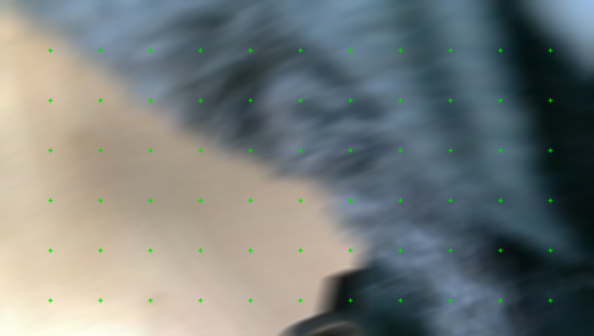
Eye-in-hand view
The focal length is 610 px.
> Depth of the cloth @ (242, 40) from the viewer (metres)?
around 0.082 m
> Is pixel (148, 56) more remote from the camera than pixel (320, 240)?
no
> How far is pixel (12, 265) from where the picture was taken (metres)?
around 0.177 m
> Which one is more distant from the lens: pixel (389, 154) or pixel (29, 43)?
pixel (29, 43)
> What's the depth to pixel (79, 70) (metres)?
around 0.204 m
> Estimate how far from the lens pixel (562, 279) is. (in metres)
around 0.072 m
